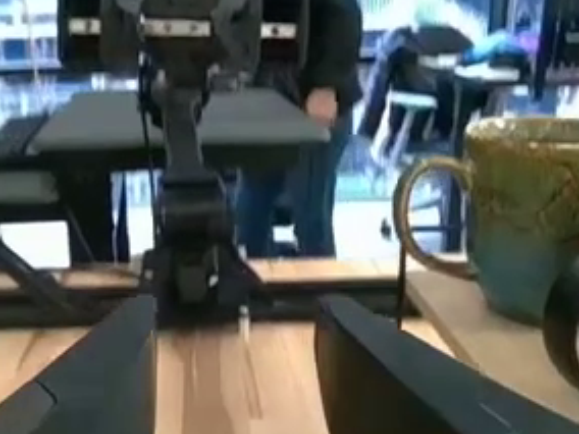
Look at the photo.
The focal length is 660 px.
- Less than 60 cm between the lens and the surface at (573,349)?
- Yep
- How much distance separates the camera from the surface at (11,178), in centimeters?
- Maybe 110.5 cm.
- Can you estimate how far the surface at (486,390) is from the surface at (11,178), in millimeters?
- I get 1153 mm.
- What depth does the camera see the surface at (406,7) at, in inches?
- 145.1 in from the camera.
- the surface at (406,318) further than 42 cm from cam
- Yep
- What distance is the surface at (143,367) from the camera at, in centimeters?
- Its depth is about 8.0 cm.
